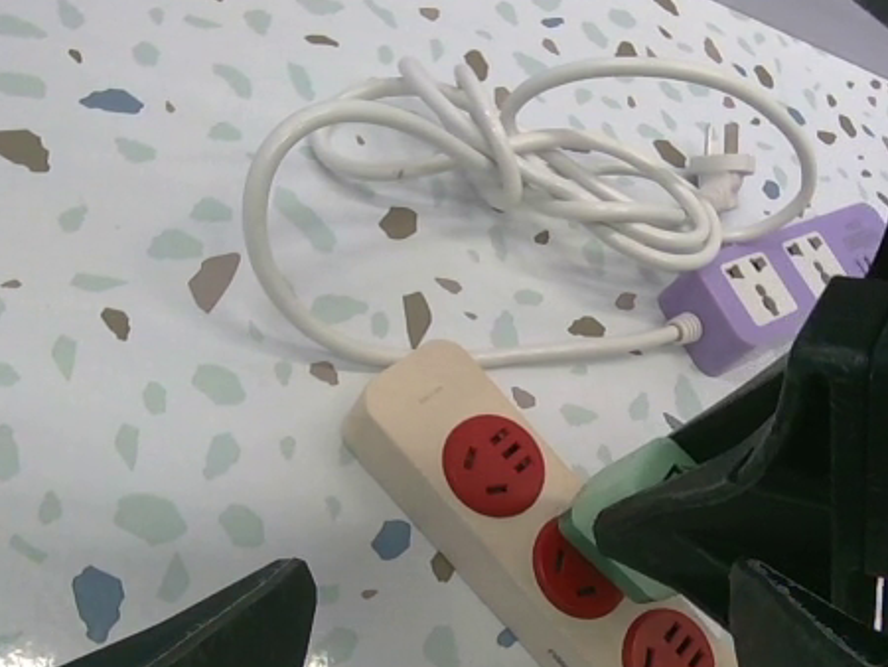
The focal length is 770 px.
If you want to line up with the purple power strip located at (752, 300), is it a left or a right move? Right.
The gripper tips — how far from the beige power strip located at (405, 415)? About 4.7 inches.
fingertips to the purple power strip located at (752, 300), forward component along the gripper's pointing direction only? About 8.1 inches.
